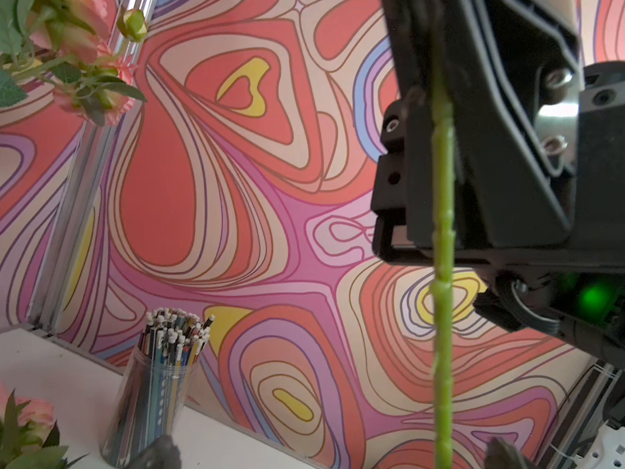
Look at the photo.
1. Is the stem near (443, 111) located up or down from the bud near (132, 22), as seen in the picture?
Down.
2. With the bud near (132, 22) fixed, is moving the gripper to the right what it would take to align them? Answer yes or no.
No.
3. Which way, left or right, should the bud near (132, 22) be dragged across the image to reach the stem near (443, 111)?
Right.
